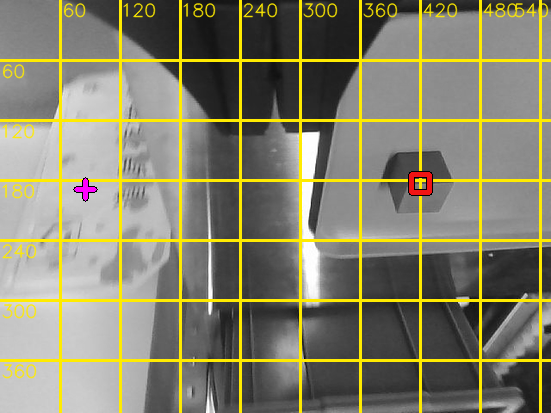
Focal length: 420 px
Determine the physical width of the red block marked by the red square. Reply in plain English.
Around 0.052 m across.
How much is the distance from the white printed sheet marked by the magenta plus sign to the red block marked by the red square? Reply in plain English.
It's about 0.798 m.
